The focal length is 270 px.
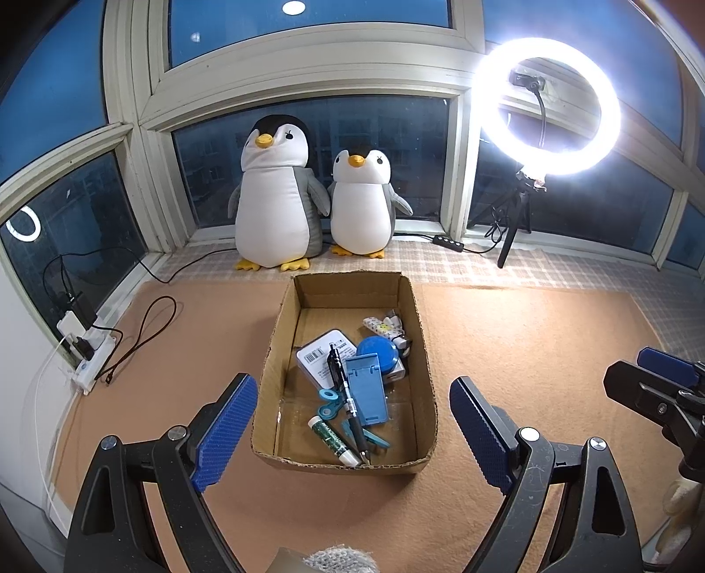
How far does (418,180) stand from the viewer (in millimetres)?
655

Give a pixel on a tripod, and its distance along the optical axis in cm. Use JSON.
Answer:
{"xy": [524, 209], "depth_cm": 52.9}

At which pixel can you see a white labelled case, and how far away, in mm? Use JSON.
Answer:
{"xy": [319, 353], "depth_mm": 362}

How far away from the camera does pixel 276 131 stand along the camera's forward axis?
515 millimetres

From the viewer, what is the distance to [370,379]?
0.32 m

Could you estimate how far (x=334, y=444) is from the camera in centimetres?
26.4

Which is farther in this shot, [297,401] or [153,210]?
[153,210]

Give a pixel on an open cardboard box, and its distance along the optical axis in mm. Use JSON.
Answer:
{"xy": [421, 355], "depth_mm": 320}

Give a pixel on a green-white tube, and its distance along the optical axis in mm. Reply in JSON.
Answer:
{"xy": [334, 443], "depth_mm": 265}

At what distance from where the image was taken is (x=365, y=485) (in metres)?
0.25

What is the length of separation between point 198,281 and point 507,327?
740 millimetres

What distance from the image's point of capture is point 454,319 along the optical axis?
1.471 ft

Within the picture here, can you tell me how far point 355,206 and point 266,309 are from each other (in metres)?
0.29

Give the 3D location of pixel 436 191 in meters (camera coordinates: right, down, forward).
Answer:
(0.216, -0.266, 0.669)

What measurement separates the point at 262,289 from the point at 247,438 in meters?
0.35

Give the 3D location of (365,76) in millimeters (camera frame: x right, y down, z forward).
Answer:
(18, -426, 410)

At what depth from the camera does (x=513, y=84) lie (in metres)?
0.36

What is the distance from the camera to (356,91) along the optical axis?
0.47m

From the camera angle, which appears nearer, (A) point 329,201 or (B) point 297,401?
(B) point 297,401

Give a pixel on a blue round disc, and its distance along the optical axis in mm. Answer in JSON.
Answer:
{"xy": [378, 349], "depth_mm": 345}

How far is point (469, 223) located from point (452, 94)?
1.131ft

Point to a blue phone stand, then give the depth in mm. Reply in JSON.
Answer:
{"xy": [365, 388], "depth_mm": 316}
